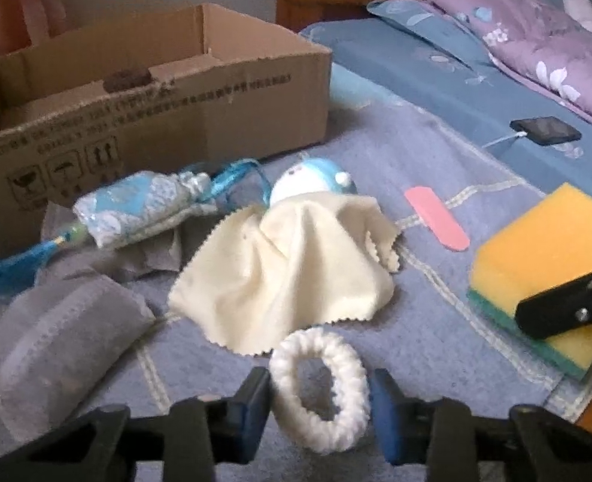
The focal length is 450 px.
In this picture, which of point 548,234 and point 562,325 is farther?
point 548,234

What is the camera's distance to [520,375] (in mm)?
187

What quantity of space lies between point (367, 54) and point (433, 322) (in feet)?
2.76

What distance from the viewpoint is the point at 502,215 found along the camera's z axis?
0.908ft

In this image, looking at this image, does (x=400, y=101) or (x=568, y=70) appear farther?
(x=568, y=70)

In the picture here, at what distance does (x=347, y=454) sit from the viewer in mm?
160

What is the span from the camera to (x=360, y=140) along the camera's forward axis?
34.7 cm

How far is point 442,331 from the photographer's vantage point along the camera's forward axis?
0.21m

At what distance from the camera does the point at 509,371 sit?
0.19 metres

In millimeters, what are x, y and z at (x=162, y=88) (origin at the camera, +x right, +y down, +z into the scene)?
(-77, -88, 238)

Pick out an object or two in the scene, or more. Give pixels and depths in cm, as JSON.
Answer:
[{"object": "blue tassel", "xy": [135, 211], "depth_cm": 21.2}, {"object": "cream cloth", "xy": [291, 266], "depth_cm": 19.5}, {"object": "pink strip", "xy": [436, 226], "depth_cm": 26.6}, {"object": "grey pouch", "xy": [57, 337], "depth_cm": 16.9}, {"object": "blue-and-white plush ball", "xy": [315, 175], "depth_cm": 23.2}, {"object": "cardboard box", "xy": [146, 110], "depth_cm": 24.2}]

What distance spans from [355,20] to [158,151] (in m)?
1.06

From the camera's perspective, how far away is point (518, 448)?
7.6 centimetres

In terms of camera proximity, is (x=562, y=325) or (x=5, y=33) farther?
(x=5, y=33)

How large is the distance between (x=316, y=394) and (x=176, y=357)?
0.219 ft

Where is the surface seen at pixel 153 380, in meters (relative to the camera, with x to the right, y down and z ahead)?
(-0.064, 0.061, 0.183)

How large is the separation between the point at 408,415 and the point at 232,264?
0.14 metres

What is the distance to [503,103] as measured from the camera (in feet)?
2.53
